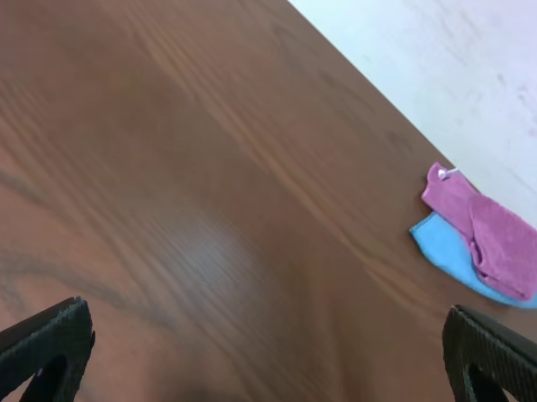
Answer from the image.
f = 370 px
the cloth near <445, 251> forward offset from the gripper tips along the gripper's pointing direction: 30.4 cm
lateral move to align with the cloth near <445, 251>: 21.8 cm to the right
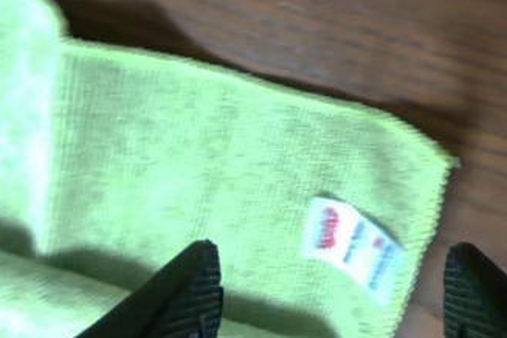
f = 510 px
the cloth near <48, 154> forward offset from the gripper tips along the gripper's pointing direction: 9.5 cm
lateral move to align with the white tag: 0.5 cm to the right
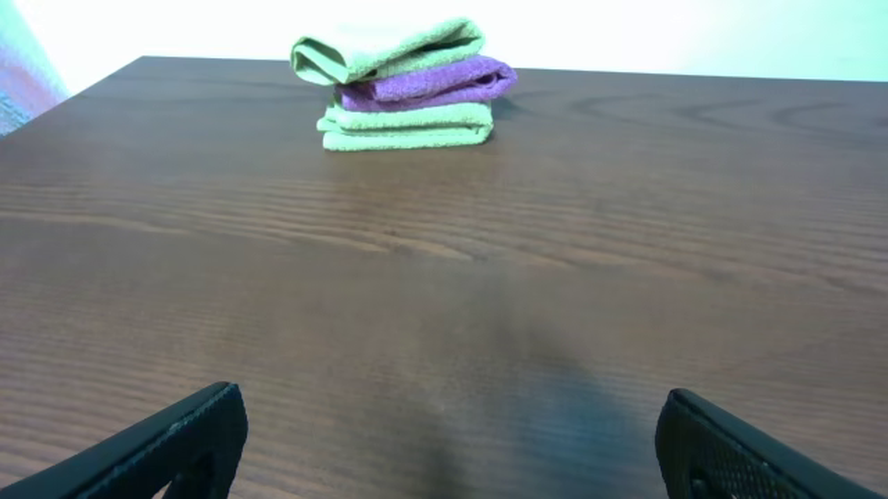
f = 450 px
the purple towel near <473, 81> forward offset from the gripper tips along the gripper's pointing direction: 38.0 cm
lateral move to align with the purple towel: 2.4 cm to the right
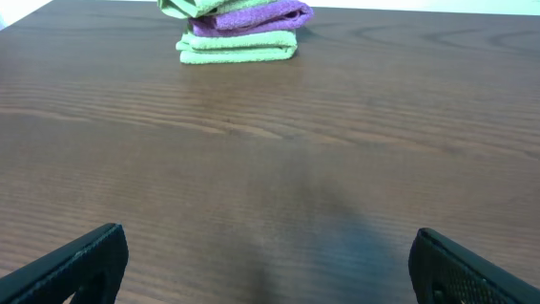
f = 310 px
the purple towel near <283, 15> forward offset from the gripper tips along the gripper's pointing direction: 37.9 cm
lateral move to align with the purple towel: 2.4 cm to the right
